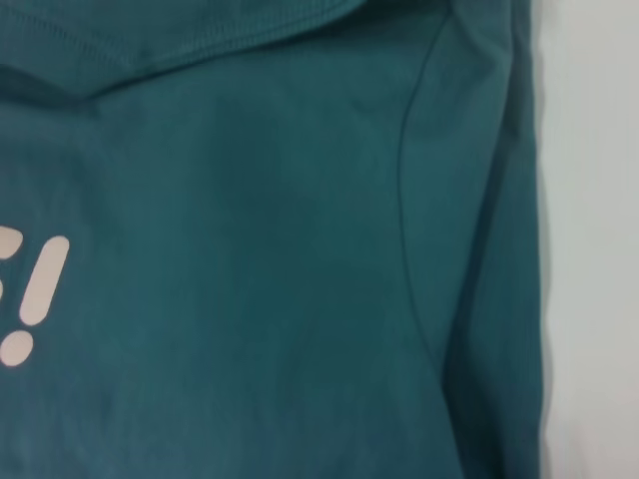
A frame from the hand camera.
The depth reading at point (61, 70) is 265 mm.
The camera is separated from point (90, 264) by 231 mm.
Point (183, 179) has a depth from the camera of 238 mm.
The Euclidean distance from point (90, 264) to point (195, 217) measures 43 mm.
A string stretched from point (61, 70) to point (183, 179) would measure 81 mm.
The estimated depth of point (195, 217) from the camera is 232 mm.
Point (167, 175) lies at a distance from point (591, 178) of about 160 mm.
